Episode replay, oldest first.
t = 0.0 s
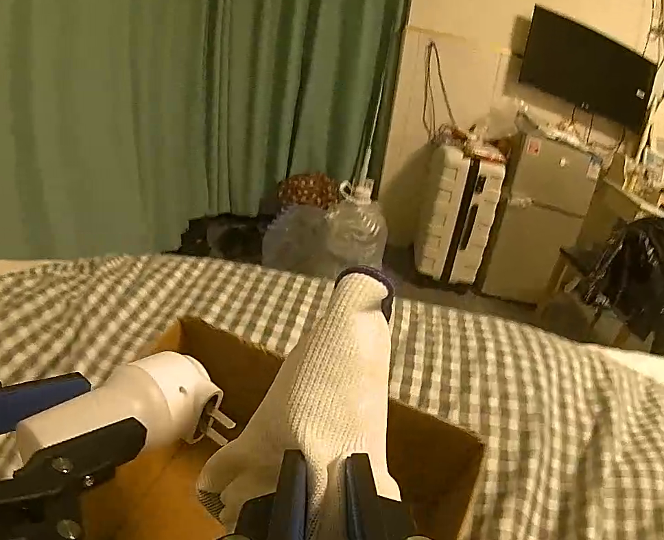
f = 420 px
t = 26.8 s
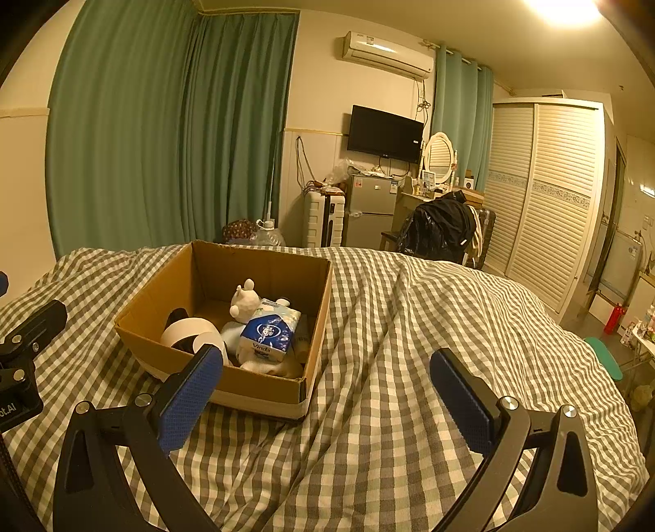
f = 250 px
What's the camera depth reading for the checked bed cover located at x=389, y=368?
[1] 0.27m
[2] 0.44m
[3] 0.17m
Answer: 1
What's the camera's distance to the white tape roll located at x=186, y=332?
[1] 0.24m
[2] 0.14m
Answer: 1
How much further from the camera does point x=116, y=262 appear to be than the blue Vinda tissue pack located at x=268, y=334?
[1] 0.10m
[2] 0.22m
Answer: 1
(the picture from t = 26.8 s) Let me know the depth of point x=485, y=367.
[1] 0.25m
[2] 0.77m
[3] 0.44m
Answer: 1
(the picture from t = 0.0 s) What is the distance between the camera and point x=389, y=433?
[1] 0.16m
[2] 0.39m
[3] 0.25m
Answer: 3
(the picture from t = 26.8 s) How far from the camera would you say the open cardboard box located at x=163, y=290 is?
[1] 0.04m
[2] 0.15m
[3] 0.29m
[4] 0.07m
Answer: 3
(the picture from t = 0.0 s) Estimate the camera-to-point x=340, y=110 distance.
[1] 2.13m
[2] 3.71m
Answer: 1
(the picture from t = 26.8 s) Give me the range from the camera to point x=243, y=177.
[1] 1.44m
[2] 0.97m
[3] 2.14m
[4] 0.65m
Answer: 3
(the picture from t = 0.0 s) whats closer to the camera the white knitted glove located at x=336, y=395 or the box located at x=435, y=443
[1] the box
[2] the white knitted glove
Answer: 2
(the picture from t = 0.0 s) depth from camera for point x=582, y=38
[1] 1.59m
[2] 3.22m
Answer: 1
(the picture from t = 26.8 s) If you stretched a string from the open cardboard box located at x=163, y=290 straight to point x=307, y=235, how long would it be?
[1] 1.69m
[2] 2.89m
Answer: 1
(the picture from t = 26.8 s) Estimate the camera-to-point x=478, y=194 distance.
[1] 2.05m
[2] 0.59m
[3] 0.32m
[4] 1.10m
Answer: 1
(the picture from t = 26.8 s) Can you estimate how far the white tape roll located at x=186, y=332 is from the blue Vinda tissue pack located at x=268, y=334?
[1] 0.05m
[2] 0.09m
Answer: 2
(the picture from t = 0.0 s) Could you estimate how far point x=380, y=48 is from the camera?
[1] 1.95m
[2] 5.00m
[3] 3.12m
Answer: 1
